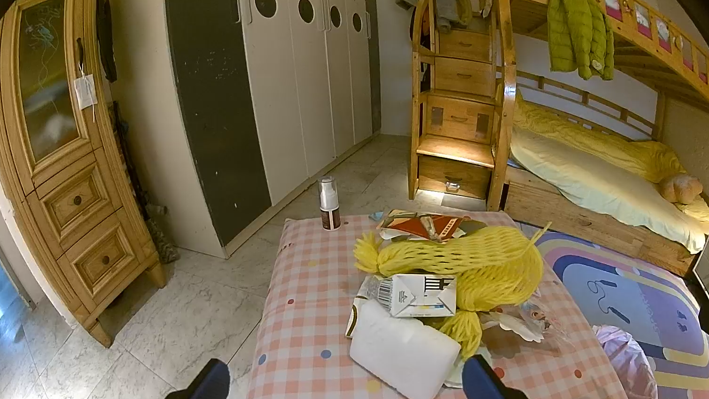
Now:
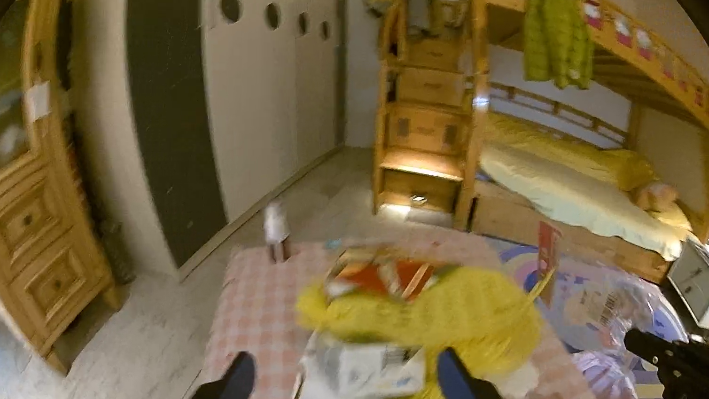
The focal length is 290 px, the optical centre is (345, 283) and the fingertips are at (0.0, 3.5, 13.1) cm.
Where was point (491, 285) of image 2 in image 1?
[505, 235]
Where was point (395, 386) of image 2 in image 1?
[433, 308]
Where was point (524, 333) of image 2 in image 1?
[531, 271]
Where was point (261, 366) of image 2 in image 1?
[318, 309]
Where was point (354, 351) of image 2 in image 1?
[402, 277]
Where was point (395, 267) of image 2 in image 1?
[431, 220]
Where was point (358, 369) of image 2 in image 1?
[406, 290]
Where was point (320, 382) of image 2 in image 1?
[374, 305]
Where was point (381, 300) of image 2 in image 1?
[421, 243]
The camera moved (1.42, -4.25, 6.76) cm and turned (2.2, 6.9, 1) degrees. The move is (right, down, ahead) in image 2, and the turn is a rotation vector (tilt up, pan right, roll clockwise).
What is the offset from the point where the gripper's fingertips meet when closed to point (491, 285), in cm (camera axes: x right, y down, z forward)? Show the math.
In image 1: (505, 235)
Lens distortion: too large to triangulate
Depth by eye ≈ 20.9 cm
Right of the camera ≈ 11.5 cm
Down from the camera ≈ 0.2 cm
Offset = (right, down, depth) - fingertips = (11.5, 0.2, 20.9) - (0.0, 3.5, 13.1) = (11.5, -3.3, 7.8) cm
If I closed now, would that point be between the fingertips? no
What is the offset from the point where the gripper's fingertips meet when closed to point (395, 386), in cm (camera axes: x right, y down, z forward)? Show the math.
In image 1: (433, 308)
Lens distortion: small
Without the rotation = (433, 308) rotated by (-2.2, -6.9, -1) degrees = (397, 317)
Shift in y = 317 - 386 = -69 px
Pixels from centre = 317 - 283 = 34 px
Depth = (focal length * move down - pixels from centre * move ahead) / shift = (290 * (-4.25) - 34 * 6.76) / (-69) = (-1232.5 - 229.84) / (-69) = -1462.34 / (-69) = 21.2 cm
Right of the camera ≈ 3.9 cm
Down from the camera ≈ 8.0 cm
Offset = (right, down, depth) - fingertips = (3.9, 8.0, 21.2) - (0.0, 3.5, 13.1) = (3.9, 4.5, 8.1) cm
If I closed now, would that point be between the fingertips? no
